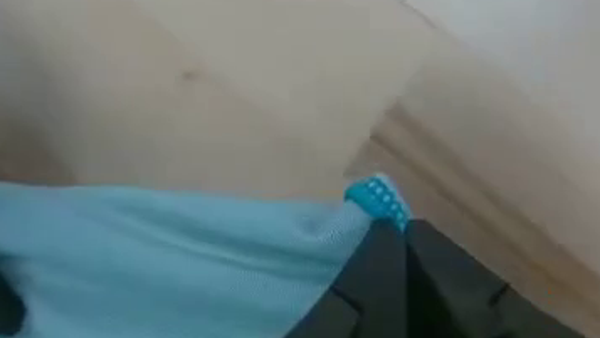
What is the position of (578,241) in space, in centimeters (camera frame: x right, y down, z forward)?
(6.5, 1.7, 12.3)

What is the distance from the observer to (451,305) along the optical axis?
7.4cm

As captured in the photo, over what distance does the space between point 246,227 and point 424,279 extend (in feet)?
0.204

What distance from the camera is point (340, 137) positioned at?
5.48 inches

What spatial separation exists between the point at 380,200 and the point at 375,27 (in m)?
0.043

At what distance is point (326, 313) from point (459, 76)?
8.1 cm

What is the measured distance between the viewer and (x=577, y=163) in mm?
121

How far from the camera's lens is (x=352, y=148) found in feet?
0.454

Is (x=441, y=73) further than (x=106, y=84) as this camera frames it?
No

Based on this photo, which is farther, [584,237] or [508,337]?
[584,237]

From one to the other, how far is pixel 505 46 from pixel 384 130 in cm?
3.5

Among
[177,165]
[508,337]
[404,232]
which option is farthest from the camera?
[177,165]

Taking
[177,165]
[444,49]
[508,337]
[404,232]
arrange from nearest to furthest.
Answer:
[508,337] < [404,232] < [444,49] < [177,165]

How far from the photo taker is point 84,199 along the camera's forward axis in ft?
0.507

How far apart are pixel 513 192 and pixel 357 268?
63 millimetres

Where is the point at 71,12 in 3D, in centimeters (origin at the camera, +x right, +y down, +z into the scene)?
(-6.6, -4.6, 16.2)

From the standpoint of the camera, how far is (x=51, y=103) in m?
0.167

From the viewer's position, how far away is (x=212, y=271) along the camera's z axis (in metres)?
0.146

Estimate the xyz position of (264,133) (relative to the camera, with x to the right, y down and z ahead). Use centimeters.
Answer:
(-0.9, -0.9, 14.6)

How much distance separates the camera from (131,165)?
15.9 cm

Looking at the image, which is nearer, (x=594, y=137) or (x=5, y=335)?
(x=594, y=137)

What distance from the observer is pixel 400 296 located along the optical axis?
0.245ft

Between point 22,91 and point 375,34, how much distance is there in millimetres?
108
